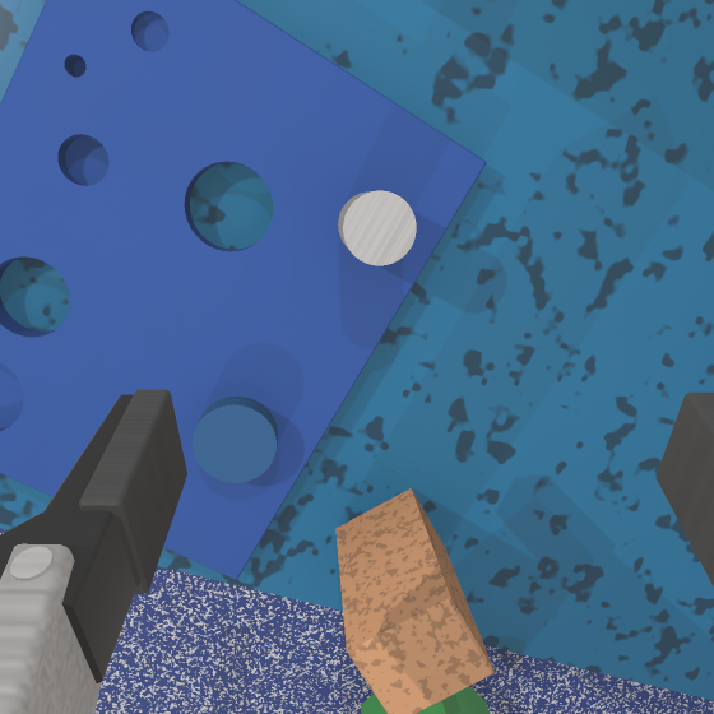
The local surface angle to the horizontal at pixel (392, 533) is 90 deg.
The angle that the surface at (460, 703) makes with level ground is 90 deg.
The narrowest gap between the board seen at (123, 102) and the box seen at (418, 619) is 2 cm.
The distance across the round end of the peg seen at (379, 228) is 2 cm.
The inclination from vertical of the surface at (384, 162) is 90 deg.
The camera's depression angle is 75 deg.
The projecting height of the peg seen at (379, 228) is 3 cm.
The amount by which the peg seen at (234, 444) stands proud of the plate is 1 cm.
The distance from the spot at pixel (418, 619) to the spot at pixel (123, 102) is 16 cm.
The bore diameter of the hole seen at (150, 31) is 1 cm.
